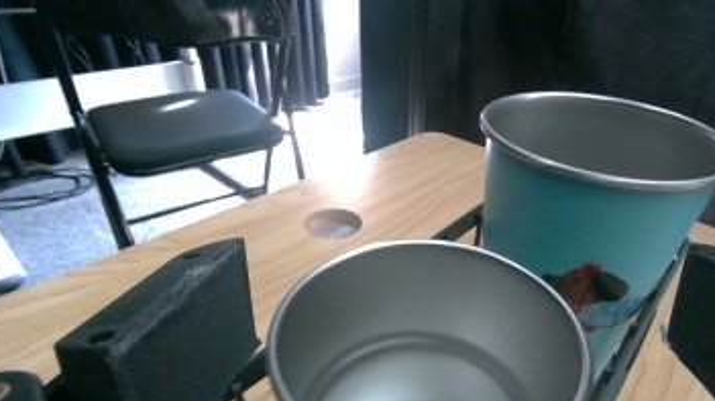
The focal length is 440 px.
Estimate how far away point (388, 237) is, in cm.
37.5
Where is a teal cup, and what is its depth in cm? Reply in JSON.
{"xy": [583, 188], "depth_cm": 12.6}
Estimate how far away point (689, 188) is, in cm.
12.1
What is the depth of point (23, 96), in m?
1.336
